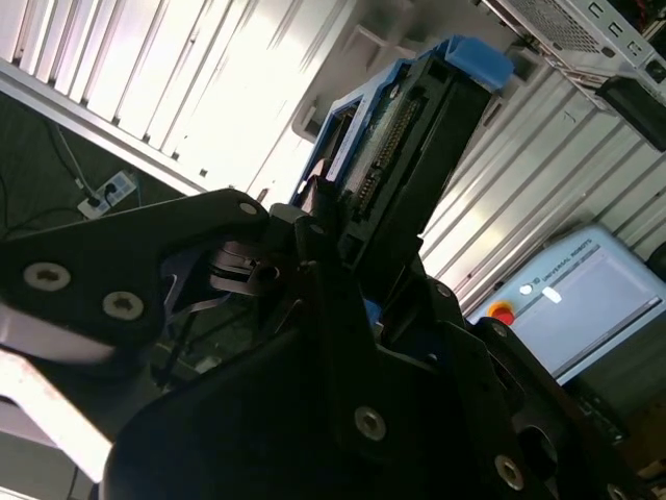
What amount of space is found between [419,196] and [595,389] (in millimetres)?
2280

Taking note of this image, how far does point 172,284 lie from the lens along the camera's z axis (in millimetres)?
92

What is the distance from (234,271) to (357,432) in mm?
57

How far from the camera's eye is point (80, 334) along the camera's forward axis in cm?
6.1

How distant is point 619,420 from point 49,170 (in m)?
2.634

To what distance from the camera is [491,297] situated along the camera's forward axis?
1.930 ft

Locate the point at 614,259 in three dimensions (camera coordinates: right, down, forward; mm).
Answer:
(387, 16, 558)

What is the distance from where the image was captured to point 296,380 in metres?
0.074

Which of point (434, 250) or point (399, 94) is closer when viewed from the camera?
point (399, 94)

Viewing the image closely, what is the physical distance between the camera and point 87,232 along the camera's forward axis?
78mm

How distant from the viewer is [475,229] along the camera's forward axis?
0.575 meters

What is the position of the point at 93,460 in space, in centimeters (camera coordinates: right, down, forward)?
(-3.6, 3.2, 6.1)

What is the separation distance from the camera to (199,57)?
472 mm

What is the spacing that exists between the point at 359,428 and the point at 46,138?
1.657 metres

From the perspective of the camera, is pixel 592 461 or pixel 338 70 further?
pixel 338 70

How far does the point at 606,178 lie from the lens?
21.14 inches

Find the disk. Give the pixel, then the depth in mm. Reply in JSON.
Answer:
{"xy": [416, 136], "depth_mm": 121}

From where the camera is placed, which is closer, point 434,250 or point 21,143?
point 434,250
